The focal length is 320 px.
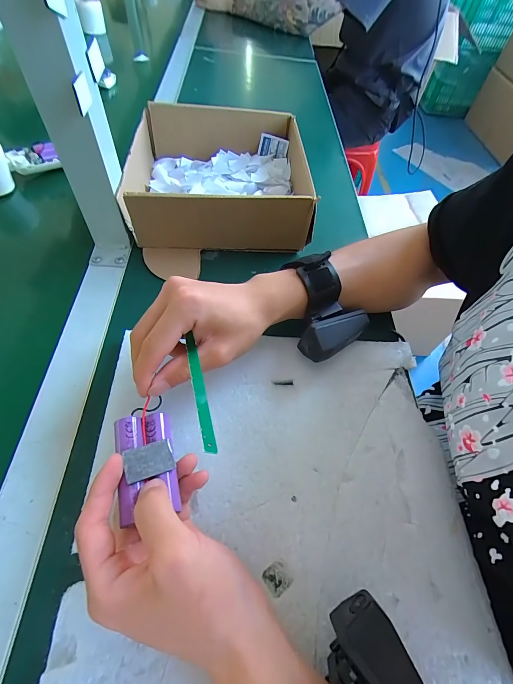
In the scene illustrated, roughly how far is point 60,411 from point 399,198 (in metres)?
1.289

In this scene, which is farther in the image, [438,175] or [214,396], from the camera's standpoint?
[438,175]

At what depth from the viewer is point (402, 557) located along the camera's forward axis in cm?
22.6

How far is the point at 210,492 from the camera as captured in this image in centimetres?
24.0

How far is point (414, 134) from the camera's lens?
198.1 centimetres

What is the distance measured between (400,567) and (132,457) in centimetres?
19.7

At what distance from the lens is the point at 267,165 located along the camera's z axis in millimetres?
450

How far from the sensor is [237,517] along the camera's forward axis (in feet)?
0.763

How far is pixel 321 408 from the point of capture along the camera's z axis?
0.283m

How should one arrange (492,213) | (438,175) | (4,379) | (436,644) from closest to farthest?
(436,644) → (492,213) → (4,379) → (438,175)

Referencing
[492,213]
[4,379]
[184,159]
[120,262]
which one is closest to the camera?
[492,213]

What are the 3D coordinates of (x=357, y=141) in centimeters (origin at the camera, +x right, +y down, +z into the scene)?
(36.8, -73.4, 117.8)

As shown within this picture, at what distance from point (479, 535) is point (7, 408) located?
0.711 metres

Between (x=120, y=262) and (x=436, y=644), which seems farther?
(x=120, y=262)

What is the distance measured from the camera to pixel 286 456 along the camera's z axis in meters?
0.258

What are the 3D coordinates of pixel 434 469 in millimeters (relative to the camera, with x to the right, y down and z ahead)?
(145, 103, 261)

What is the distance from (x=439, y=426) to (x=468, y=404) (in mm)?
111

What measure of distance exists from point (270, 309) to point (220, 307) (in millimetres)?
52

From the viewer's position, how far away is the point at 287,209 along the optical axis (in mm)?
342

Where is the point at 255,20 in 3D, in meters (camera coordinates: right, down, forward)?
(-0.003, -0.936, 0.939)

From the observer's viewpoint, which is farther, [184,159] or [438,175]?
[438,175]

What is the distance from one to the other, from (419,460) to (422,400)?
9.2cm

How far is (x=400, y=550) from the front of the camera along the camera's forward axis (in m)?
0.228
